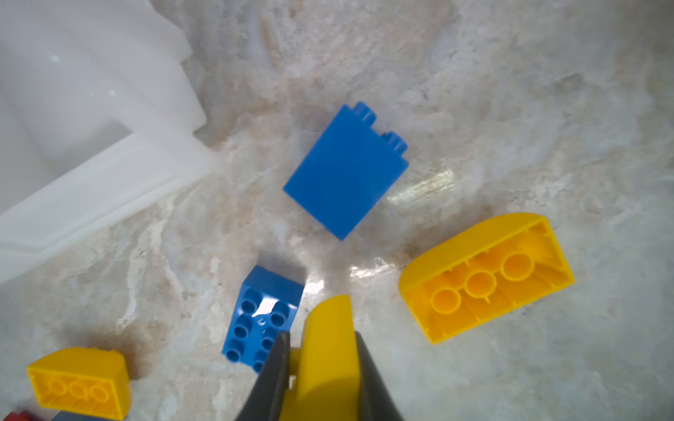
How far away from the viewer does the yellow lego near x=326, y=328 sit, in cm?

8.4 cm

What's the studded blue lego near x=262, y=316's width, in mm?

32 mm

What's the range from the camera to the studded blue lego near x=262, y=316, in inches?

5.0 in

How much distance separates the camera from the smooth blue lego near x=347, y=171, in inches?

3.5 in

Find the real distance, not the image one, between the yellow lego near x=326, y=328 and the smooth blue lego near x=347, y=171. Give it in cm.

5.4 cm

